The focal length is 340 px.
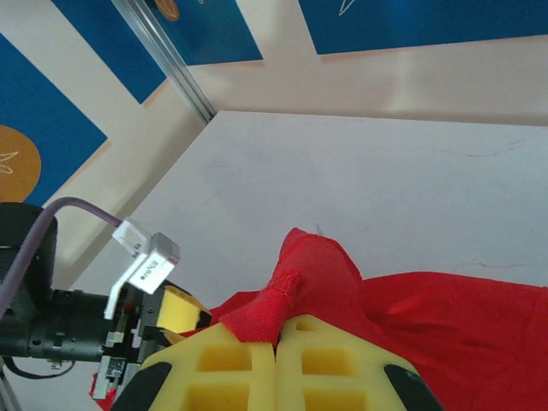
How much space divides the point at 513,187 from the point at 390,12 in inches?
10.88

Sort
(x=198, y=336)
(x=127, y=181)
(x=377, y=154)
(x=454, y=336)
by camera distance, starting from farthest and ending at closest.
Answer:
(x=127, y=181) → (x=377, y=154) → (x=454, y=336) → (x=198, y=336)

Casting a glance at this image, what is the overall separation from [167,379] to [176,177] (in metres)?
0.733

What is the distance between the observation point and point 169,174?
0.779m

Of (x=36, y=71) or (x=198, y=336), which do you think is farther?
(x=36, y=71)

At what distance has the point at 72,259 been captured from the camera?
28.50 inches

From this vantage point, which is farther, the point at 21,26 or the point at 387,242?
the point at 21,26

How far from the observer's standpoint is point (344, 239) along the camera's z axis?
47.4cm

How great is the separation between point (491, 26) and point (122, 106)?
0.685m

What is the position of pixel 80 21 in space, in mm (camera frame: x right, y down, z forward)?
(-371, -357, 646)

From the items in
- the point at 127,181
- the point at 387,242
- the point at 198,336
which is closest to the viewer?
the point at 198,336

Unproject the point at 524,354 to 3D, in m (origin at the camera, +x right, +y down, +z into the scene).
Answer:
(0.225, 0.134, 0.298)

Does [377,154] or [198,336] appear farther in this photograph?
[377,154]

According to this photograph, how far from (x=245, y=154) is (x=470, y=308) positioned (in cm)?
49.3

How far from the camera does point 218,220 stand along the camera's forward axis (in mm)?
610

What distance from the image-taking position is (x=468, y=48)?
43.0cm

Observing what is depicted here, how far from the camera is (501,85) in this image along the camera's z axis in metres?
0.444

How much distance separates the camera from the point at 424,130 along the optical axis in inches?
20.98

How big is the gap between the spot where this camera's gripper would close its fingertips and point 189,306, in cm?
28.8

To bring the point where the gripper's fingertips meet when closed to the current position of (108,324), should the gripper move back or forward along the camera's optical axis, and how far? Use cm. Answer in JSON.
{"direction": "forward", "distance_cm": 18.5}

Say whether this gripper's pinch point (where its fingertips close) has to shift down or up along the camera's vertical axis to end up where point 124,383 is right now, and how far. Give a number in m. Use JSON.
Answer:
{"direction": "down", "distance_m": 0.109}

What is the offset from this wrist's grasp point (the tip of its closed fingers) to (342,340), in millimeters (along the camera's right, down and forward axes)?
(14, -4, -21)

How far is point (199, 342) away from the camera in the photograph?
0.234 ft

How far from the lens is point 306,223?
52.0 centimetres

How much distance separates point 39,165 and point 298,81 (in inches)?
20.61

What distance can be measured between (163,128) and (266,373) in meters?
0.841

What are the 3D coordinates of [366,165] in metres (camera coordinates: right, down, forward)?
(0.151, -0.064, 0.541)
